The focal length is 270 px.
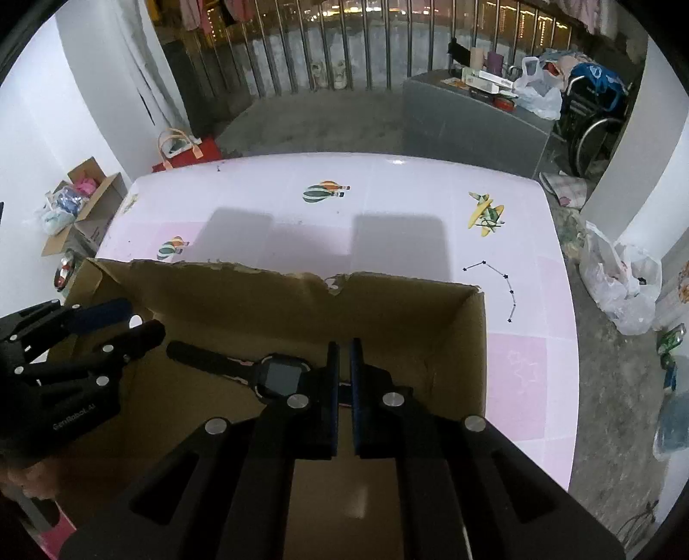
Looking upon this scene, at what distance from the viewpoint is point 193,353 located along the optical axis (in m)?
0.219

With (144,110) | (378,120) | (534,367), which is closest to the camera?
(534,367)

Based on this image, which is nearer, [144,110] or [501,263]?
[501,263]

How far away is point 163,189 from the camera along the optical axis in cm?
38.2

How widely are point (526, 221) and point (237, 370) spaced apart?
35.1 centimetres

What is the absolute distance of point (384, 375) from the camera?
0.094 metres

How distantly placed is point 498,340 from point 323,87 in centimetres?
215.8

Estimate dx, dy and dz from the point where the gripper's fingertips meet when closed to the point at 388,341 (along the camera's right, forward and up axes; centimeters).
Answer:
(3.1, 4.7, -0.2)

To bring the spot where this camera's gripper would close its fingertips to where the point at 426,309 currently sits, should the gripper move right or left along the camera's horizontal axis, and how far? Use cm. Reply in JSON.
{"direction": "right", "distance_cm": 4.2}

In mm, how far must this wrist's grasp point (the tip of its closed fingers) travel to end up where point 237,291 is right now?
73

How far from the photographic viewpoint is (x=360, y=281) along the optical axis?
0.384 feet

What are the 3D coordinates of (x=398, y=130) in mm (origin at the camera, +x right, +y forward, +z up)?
(312, 1246, 849)

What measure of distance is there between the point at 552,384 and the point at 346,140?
1.354 meters

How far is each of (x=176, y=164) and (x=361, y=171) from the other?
1.063m

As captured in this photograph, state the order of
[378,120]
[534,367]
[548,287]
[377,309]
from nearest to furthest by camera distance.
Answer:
1. [377,309]
2. [534,367]
3. [548,287]
4. [378,120]

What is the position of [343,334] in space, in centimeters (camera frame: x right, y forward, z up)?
(0.2, 17.8, -3.3)

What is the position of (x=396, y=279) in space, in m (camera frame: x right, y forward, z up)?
(0.024, 0.111, 0.003)

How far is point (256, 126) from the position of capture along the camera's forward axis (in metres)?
1.440

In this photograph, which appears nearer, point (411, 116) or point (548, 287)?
point (548, 287)

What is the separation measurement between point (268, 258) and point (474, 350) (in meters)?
0.224

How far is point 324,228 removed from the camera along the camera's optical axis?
28.0 cm

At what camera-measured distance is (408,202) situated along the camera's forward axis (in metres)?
0.284

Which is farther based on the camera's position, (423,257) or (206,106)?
(206,106)

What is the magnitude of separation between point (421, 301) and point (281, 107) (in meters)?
1.992

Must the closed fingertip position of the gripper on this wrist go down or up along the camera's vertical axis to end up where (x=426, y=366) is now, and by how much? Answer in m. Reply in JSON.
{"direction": "down", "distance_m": 0.026}

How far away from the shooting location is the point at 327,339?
194mm

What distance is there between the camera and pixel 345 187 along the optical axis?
30.7 cm
